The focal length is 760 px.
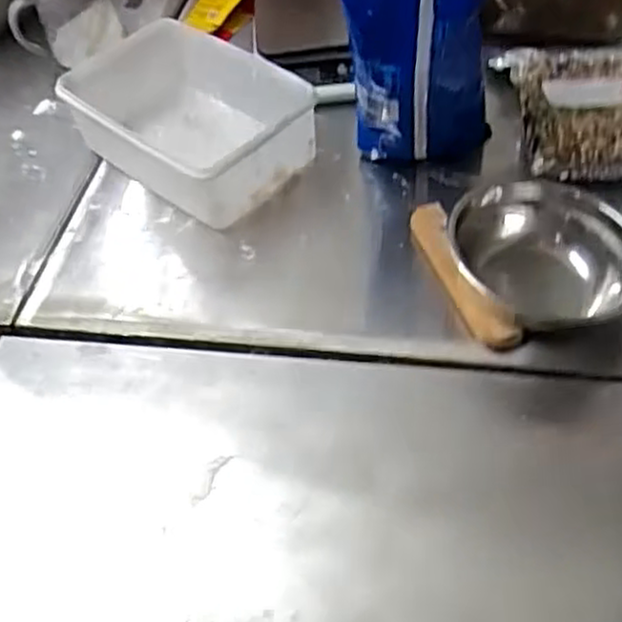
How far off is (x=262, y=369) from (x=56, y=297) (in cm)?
19.4

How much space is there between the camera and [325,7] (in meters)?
0.92

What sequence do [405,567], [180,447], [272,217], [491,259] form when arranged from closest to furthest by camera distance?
[405,567] < [180,447] < [491,259] < [272,217]

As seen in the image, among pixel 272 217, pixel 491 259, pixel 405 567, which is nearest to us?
pixel 405 567

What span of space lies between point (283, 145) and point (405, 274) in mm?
163

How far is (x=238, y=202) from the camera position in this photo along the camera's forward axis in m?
0.69

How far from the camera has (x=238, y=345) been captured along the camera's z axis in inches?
23.66

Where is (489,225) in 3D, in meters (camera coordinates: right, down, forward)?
(0.142, -0.068, 0.590)

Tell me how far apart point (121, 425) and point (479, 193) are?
1.061 ft

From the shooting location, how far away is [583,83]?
67.4cm

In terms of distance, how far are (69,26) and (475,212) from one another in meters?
0.54

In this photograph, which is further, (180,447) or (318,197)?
(318,197)

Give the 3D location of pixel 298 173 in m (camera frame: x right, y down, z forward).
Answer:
(-0.012, -0.132, 0.716)

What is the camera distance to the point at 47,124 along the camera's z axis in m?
0.81

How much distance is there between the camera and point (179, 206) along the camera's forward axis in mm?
698

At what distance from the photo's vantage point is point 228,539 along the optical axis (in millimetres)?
516

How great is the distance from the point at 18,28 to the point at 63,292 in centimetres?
34.8

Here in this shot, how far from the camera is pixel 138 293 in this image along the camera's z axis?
633 millimetres

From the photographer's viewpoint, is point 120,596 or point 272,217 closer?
point 120,596

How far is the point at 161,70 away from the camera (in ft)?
2.56

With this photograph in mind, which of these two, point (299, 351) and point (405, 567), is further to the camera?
point (299, 351)

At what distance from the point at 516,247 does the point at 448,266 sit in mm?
58

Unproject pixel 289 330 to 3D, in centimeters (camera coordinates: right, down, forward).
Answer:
(-1.7, 1.5, 59.8)
